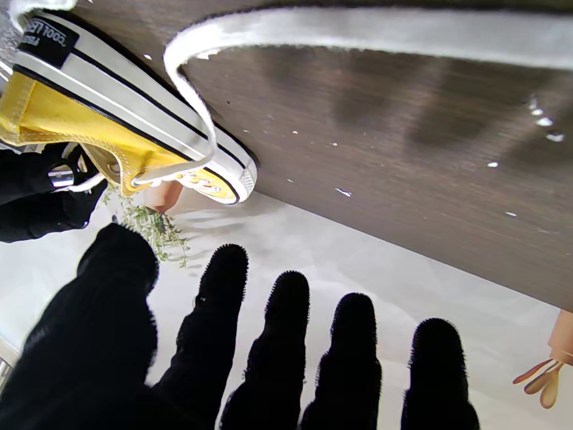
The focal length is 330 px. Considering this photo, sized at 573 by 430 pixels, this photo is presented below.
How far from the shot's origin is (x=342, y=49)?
0.327 feet

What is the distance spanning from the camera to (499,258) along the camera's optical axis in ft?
1.043

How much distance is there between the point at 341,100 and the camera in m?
0.135

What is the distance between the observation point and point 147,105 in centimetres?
18.5

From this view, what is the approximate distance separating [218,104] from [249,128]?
3.2 centimetres

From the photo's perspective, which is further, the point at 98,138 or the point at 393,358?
the point at 393,358

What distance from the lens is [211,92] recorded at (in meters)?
0.186

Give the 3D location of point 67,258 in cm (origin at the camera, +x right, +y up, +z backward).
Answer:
(-47.1, -9.3, -65.6)

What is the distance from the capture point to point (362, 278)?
521 mm

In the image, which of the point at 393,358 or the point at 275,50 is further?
the point at 393,358

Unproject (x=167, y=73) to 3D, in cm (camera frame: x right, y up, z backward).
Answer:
(-6.7, 7.9, -18.2)

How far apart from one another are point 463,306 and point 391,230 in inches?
7.19

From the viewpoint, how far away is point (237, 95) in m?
0.175

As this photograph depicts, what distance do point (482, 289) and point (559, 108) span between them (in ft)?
1.534

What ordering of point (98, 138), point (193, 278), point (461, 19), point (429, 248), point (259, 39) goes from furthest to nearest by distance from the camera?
point (193, 278) > point (429, 248) > point (98, 138) > point (259, 39) > point (461, 19)

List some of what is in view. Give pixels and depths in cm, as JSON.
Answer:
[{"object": "shoe", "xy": [125, 125], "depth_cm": 18.1}]

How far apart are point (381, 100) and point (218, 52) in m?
0.070

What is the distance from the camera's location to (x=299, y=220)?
55.1 centimetres
